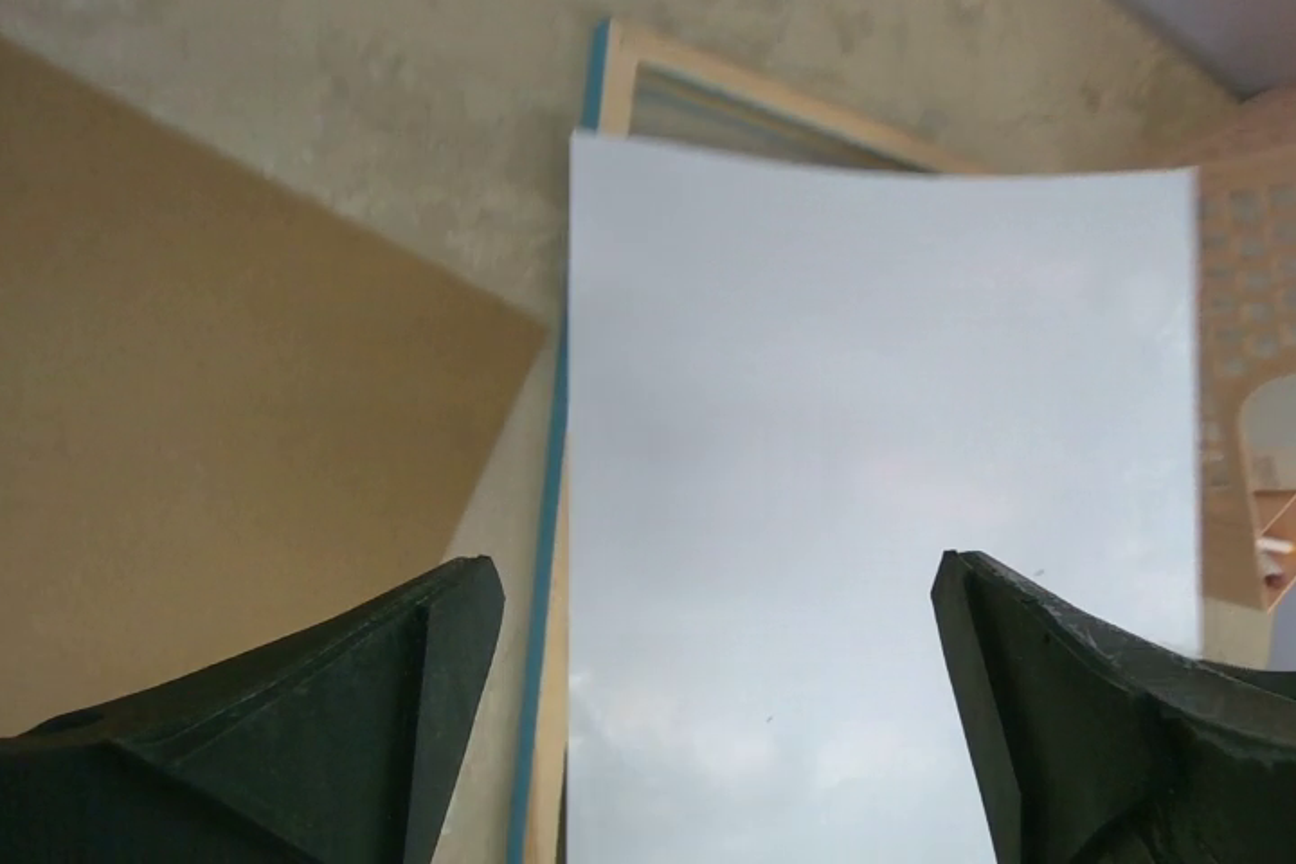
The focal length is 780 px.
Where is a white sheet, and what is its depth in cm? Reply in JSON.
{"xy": [884, 350], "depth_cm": 36.4}
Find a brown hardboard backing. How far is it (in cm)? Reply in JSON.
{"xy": [252, 377], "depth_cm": 27.7}
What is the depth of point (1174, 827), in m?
0.071
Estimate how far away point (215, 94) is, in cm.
26.5
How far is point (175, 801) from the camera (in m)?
0.066
